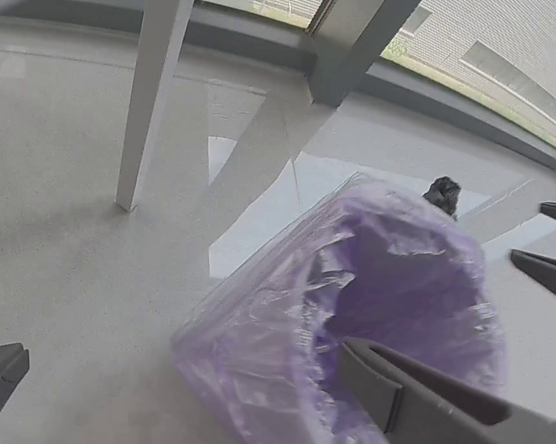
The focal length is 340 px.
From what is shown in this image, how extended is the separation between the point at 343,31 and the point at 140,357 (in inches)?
24.93

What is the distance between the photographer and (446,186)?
478 mm

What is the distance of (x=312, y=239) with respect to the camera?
23.6cm

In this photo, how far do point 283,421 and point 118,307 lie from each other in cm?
26.3

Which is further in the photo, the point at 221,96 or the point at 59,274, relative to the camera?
the point at 221,96

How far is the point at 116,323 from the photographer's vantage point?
1.167ft

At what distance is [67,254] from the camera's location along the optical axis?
35.3 cm

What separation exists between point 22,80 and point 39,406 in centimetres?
47.7

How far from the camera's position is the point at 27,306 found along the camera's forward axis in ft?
1.014

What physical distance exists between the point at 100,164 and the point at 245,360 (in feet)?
1.155

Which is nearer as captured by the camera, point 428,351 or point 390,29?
point 428,351

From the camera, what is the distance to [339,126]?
0.688 meters

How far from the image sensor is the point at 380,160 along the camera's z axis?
70.4 cm

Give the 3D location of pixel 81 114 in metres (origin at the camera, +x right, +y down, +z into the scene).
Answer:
(-0.289, -0.161, 0.429)

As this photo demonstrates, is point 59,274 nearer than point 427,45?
Yes

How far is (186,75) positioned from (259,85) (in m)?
0.148

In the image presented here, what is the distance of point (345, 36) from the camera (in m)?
0.584

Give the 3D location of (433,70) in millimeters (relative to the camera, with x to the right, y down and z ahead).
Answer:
(442, -392, 863)

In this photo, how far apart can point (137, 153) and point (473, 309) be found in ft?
1.142

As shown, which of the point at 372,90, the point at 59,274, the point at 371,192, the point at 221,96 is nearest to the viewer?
the point at 371,192

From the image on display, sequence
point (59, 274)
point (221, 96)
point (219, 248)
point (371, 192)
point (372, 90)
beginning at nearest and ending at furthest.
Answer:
point (371, 192), point (59, 274), point (219, 248), point (221, 96), point (372, 90)

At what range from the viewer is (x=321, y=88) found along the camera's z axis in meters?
0.658

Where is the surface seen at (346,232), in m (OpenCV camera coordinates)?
(0.050, 0.008, 0.252)
